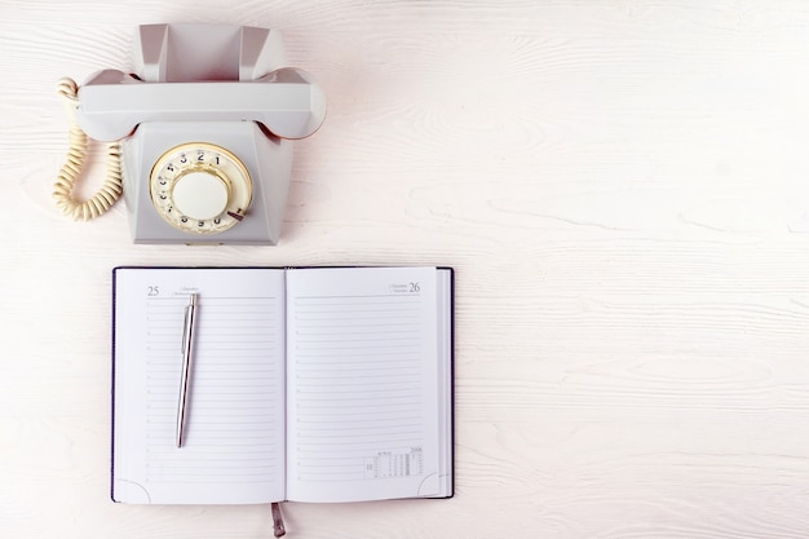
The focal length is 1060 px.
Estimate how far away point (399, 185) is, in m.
0.959
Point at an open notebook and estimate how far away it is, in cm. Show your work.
Location: (283, 384)
Endpoints: (113, 389), (451, 379)
Size in pixels = sqrt((451 - 113)^2 + (389 - 379)^2) = 338 px
Physical size: about 30.2 cm
Depth = focal length * physical size / size in pixels = 1060 * 30.2 / 338 = 94.7 cm
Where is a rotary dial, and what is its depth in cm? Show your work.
Location: (200, 188)
Endpoints: (151, 176), (250, 199)
Size in pixels = sqrt((250 - 151)^2 + (199 - 176)^2) = 102 px
Physical size: about 8.3 cm
Depth = focal length * physical size / size in pixels = 1060 * 8.3 / 102 = 86.3 cm
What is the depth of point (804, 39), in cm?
97.0
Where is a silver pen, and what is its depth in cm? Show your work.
Location: (186, 365)
Endpoints: (178, 446), (191, 294)
Size in pixels = sqrt((191 - 178)^2 + (446 - 294)^2) = 153 px
Physical size: about 13.4 cm
Depth = focal length * physical size / size in pixels = 1060 * 13.4 / 153 = 92.8 cm
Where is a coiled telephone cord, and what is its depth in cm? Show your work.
Location: (78, 166)
Endpoints: (67, 78), (93, 217)
Size in pixels = sqrt((93 - 67)^2 + (217 - 78)^2) = 141 px
Physical size: about 12.5 cm
Depth = focal length * physical size / size in pixels = 1060 * 12.5 / 141 = 94.0 cm
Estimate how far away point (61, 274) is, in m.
0.949
